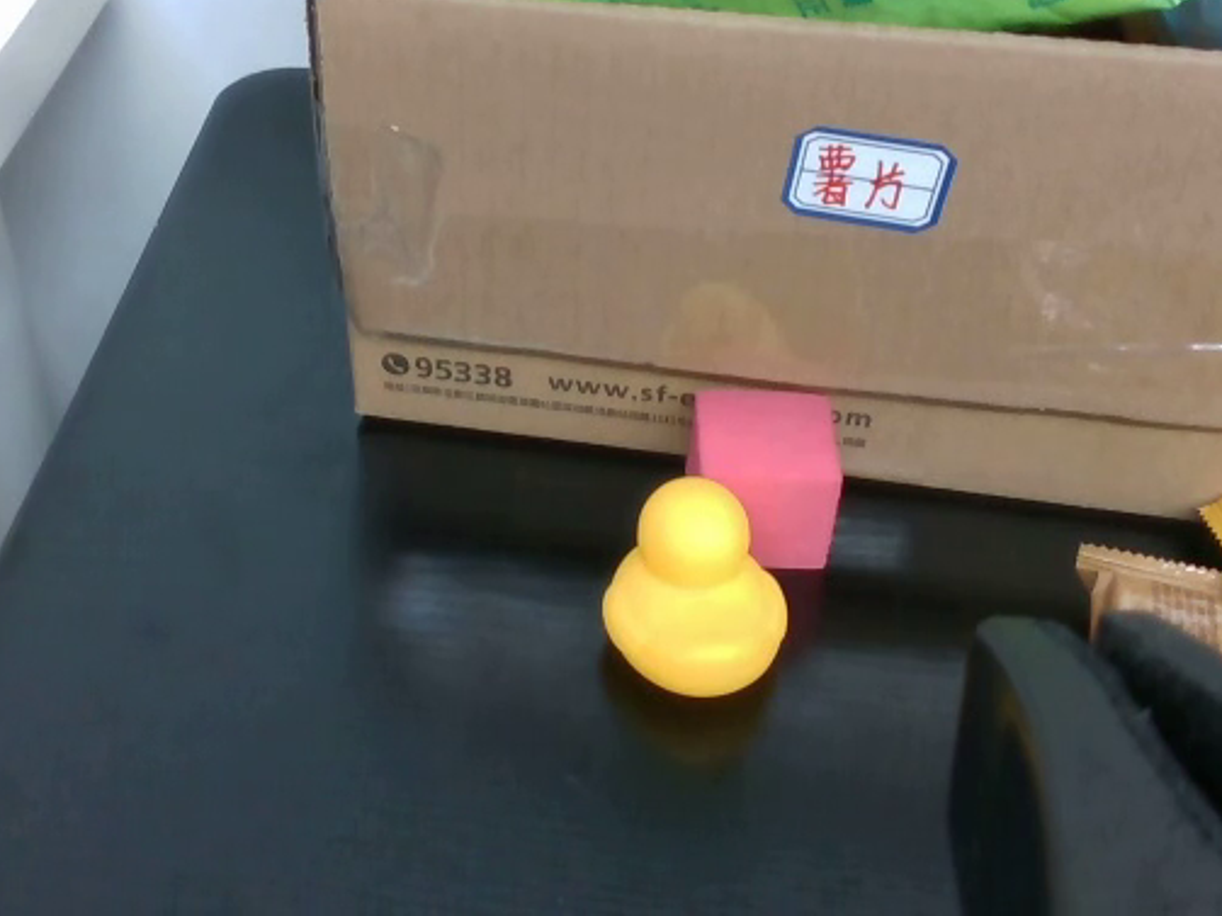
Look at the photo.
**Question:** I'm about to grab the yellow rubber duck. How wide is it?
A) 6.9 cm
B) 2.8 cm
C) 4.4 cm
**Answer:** C

